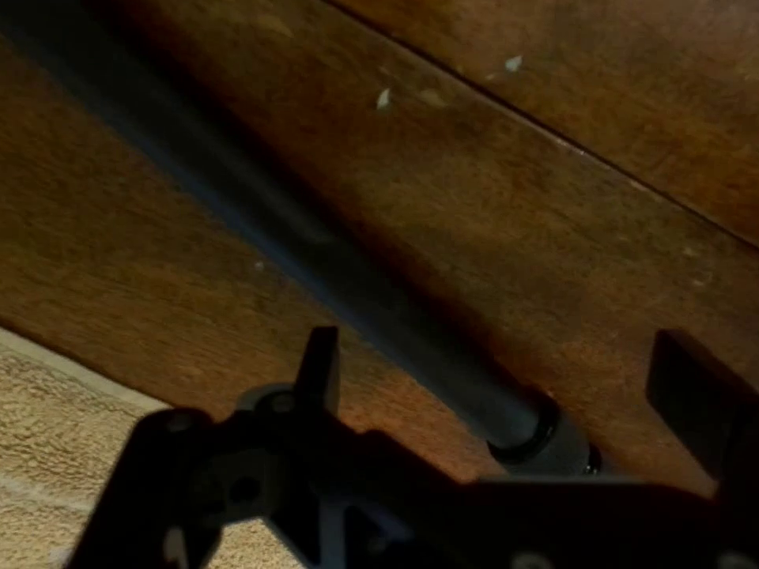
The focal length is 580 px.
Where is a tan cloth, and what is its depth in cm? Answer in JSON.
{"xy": [1, 423], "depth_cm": 22.2}
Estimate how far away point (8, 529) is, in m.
0.26
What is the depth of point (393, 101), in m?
0.18
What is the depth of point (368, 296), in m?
0.19
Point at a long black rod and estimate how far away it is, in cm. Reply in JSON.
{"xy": [190, 137], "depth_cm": 15.9}
